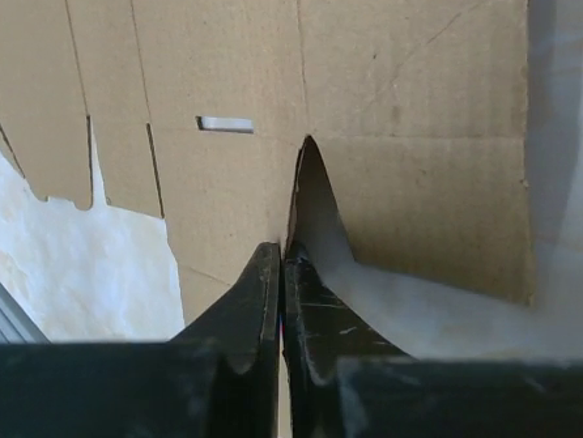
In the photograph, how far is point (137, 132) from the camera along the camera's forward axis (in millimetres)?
191

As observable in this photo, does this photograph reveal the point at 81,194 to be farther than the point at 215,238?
Yes

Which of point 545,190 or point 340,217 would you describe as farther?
point 340,217

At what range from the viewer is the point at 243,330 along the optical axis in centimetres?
8.5

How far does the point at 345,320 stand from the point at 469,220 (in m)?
0.037

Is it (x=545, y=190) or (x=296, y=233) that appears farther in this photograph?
(x=296, y=233)

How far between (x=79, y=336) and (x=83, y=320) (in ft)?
0.064

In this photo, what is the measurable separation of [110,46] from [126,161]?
0.045 meters

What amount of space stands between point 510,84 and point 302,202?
6.7cm

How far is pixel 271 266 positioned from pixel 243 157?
0.139ft

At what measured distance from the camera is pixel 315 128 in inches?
5.00

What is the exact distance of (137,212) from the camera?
0.213 meters

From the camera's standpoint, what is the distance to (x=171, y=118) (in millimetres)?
173

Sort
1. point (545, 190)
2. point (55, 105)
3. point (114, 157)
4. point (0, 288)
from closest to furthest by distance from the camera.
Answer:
point (545, 190) → point (114, 157) → point (55, 105) → point (0, 288)

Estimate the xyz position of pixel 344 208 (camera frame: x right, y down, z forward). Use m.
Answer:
(0.013, -0.003, 0.129)

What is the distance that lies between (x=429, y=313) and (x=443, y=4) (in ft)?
0.233

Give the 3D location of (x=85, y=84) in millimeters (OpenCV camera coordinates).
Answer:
(-86, -56, 209)

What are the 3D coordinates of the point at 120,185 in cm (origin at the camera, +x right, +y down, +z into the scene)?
(-7.2, -1.4, 21.4)

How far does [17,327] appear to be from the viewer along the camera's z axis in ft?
1.340

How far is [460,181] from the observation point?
0.346 feet

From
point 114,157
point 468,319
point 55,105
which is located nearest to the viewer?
point 468,319

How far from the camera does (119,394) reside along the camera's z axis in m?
0.033

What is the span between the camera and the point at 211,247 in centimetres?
17.9
